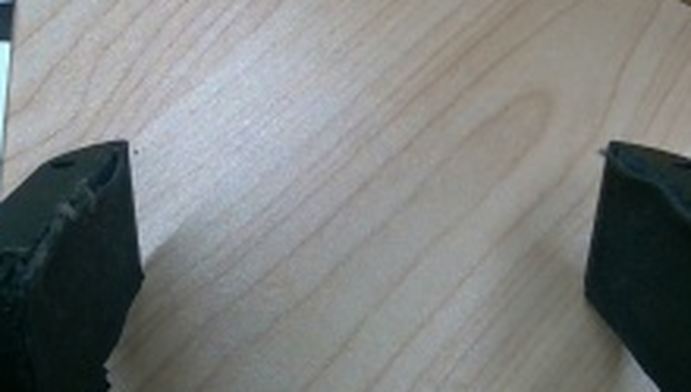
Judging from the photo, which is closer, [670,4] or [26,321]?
[26,321]

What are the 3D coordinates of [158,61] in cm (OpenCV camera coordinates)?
(-3.3, -2.4, 12.0)

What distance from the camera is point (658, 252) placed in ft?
0.264

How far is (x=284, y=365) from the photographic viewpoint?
9.7 cm

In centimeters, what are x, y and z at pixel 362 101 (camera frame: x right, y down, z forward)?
(0.3, -1.6, 11.8)

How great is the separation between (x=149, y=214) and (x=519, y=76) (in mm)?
68

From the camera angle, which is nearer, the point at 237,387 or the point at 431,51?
the point at 237,387

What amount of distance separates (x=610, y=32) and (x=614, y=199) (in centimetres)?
5.1

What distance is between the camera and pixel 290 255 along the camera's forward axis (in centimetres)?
10.5

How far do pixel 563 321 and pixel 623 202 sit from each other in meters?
0.024

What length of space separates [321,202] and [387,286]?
0.017 metres

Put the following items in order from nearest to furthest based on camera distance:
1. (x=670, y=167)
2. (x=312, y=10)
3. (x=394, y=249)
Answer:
(x=670, y=167), (x=394, y=249), (x=312, y=10)

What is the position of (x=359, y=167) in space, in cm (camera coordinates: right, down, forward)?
(0.2, -0.5, 11.2)

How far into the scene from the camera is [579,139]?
11.6 cm

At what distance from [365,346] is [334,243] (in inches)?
0.66

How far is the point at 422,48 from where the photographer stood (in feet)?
0.404

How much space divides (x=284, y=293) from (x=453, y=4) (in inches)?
2.51

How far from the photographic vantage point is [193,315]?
10.0cm

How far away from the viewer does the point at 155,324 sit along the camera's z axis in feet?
0.326

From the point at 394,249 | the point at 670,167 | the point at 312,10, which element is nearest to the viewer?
the point at 670,167

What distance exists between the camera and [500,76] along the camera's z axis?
0.121 meters

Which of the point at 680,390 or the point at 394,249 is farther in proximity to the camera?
the point at 394,249

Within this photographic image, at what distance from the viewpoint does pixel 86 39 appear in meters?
0.121
